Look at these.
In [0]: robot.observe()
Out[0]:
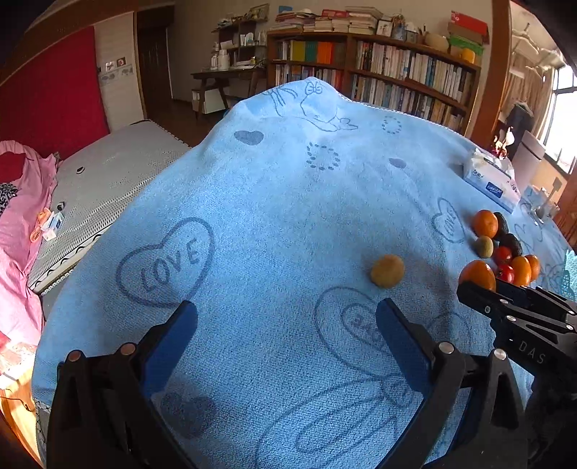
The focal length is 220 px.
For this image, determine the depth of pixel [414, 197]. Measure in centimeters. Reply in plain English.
Maybe 24.4 centimeters.
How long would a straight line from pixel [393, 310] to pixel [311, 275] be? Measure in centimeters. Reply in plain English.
8.5 centimeters
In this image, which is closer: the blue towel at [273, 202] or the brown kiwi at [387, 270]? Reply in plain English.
The brown kiwi.
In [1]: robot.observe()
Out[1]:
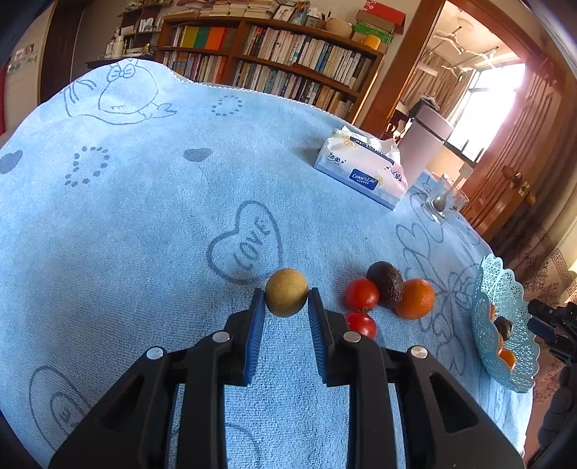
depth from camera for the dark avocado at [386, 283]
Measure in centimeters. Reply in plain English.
The depth is 15.4 centimeters.
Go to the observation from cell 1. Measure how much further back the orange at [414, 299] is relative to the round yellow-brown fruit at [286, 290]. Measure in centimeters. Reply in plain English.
The orange at [414, 299] sits 4.0 centimeters further back.
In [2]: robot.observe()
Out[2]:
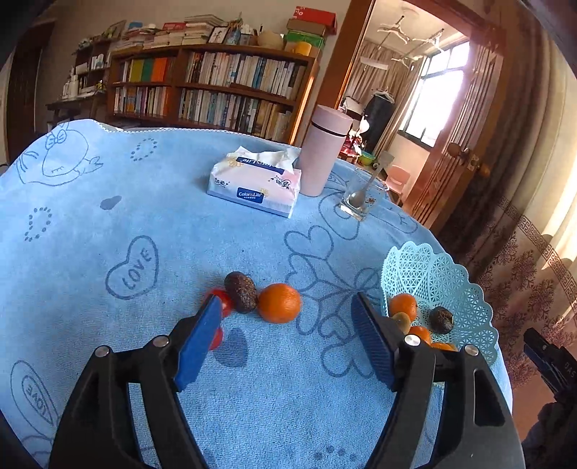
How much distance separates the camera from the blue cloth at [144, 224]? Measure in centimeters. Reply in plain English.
That's 22.7 centimeters.
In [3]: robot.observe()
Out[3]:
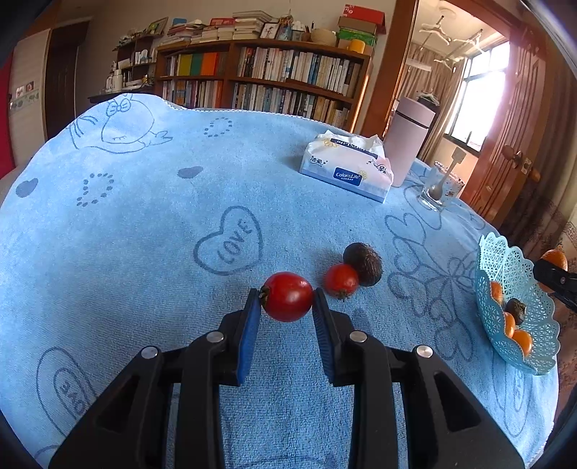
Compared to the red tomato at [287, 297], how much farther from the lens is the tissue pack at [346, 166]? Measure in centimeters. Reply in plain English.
16.1 centimeters farther.
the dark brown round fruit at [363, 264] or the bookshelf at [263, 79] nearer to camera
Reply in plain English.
The dark brown round fruit is in front.
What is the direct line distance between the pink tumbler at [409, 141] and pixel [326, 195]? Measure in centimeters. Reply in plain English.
They're about 18.8 centimeters apart.
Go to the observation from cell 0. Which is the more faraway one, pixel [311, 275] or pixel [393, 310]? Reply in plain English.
It's pixel [311, 275].
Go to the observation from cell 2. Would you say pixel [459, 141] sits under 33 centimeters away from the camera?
No.
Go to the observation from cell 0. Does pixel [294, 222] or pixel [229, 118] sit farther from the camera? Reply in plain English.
Pixel [229, 118], I'd say.
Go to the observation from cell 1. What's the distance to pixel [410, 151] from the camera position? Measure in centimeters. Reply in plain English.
It's roughly 30.2 centimeters from the lens.
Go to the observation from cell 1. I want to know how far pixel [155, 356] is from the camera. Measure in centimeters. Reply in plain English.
Estimated at 6.0 centimeters.
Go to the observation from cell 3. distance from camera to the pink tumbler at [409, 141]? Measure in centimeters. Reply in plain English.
Roughly 29.7 centimeters.
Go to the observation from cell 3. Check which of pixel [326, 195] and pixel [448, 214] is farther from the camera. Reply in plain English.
Pixel [448, 214] is further.
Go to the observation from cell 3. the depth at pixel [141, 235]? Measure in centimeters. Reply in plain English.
16.5 centimeters from the camera.
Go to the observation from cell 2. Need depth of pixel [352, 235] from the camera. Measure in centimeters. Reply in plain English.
Estimated at 33.4 centimeters.
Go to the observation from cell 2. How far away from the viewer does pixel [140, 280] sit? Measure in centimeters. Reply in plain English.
Estimated at 17.9 centimeters.
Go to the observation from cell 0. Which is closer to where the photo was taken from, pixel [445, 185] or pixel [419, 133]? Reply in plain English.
Pixel [445, 185] is the nearer one.
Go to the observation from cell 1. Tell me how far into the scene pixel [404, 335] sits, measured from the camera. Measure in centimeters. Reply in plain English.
That's 15.7 centimeters.
